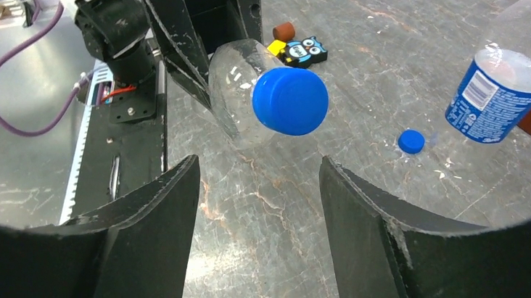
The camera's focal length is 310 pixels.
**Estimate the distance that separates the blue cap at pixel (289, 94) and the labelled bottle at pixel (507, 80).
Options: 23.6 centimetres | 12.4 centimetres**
23.6 centimetres

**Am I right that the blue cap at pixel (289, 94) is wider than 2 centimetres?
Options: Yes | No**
Yes

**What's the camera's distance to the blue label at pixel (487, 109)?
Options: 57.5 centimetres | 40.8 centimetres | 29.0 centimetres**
29.0 centimetres

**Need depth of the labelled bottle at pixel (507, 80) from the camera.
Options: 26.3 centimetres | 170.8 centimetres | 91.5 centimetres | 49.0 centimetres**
26.3 centimetres

